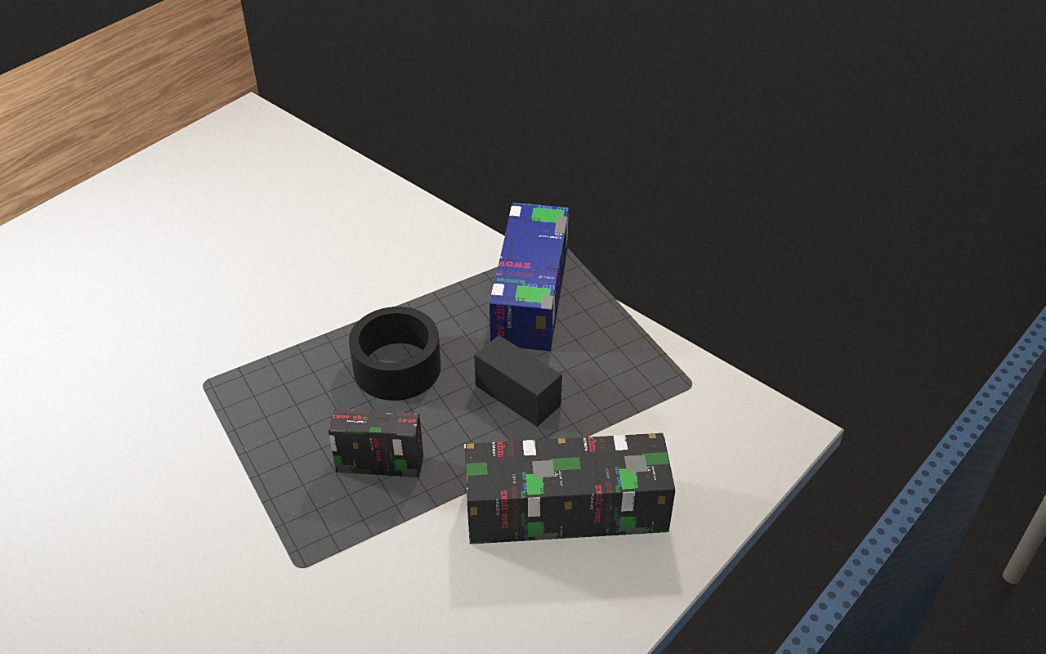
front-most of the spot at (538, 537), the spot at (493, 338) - The spot at (538, 537)
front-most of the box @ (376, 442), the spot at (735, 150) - The box @ (376, 442)
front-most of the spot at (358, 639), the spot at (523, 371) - The spot at (358, 639)
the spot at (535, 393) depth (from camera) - 1155 millimeters
